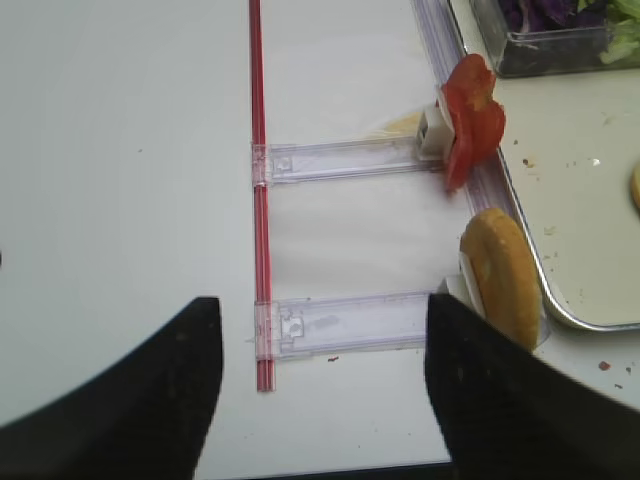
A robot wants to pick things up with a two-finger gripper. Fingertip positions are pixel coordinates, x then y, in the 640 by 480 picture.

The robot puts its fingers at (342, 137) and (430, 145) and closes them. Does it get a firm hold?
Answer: No

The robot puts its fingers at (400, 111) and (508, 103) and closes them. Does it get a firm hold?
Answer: Yes

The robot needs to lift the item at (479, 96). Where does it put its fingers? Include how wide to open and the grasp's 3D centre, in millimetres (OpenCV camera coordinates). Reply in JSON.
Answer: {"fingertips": [[402, 124], [507, 127]], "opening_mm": 79, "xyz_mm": [103, -70, 377]}

